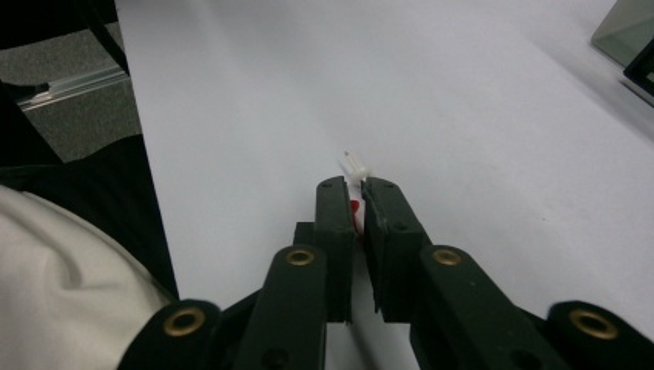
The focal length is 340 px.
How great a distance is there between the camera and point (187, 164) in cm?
13.3

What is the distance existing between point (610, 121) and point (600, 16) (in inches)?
2.78

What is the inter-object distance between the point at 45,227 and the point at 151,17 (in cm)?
13.0

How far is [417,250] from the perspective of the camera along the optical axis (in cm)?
7.2

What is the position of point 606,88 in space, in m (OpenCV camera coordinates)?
(0.119, -0.041, 0.141)

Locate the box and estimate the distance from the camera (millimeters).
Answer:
(628,36), 139 millimeters

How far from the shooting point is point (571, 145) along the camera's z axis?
0.128m

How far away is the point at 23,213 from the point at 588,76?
0.971 ft

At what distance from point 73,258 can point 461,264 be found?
0.623ft

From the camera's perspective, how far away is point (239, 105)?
0.147 metres

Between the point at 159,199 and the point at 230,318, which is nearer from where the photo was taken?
the point at 230,318

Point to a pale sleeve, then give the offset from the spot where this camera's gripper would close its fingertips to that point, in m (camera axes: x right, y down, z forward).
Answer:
(53,284), offset (-0.138, 0.041, 0.045)

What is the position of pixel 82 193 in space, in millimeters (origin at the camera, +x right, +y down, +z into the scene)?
(-161, 6, 220)

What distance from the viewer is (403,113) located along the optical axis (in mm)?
140

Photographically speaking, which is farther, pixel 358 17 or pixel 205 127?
pixel 358 17

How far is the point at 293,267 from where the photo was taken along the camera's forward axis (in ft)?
0.204

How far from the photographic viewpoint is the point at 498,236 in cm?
11.1

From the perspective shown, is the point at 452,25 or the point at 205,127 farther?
the point at 452,25

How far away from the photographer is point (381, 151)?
0.428 feet
